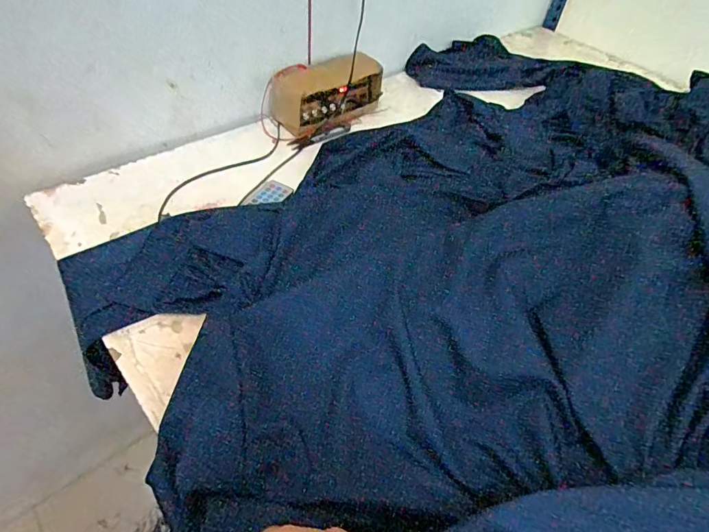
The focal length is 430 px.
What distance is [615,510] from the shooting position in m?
0.347

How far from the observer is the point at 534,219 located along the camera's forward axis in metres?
0.514

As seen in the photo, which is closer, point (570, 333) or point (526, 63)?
point (570, 333)

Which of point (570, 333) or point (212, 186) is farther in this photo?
point (212, 186)

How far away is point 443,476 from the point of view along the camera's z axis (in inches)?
14.83

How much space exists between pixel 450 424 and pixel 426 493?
0.206 feet

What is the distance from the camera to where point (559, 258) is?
18.84 inches

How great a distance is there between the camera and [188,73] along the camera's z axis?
0.615 metres

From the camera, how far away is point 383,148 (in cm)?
66.9

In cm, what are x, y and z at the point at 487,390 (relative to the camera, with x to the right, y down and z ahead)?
(12.6, 11.8, 41.2)

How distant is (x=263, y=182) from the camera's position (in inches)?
24.81

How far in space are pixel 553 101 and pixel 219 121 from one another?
597mm

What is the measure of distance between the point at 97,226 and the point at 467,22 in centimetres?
83.8

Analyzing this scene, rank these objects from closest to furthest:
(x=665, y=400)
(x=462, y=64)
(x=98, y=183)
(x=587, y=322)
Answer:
(x=665, y=400)
(x=587, y=322)
(x=98, y=183)
(x=462, y=64)

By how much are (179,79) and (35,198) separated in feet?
0.805

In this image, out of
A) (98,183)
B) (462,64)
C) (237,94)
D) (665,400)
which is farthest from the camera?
(462,64)

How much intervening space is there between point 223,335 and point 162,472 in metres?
0.124

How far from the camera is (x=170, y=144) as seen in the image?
66.1cm

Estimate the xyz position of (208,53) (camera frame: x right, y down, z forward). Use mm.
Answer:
(-206, -301, 615)

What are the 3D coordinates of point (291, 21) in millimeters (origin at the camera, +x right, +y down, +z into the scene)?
(-96, -371, 659)

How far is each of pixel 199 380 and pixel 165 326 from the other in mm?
99

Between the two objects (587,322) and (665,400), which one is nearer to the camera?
(665,400)

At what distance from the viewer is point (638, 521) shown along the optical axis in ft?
1.111
